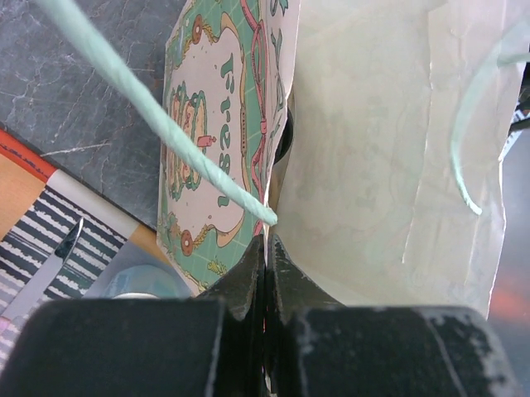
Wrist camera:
- How long is a straight line from the fingertips to the paper bag near x=376, y=222? Tell me briefly.
- The separation between the fingertips and the paper bag near x=376, y=222 measures 4.1 in.
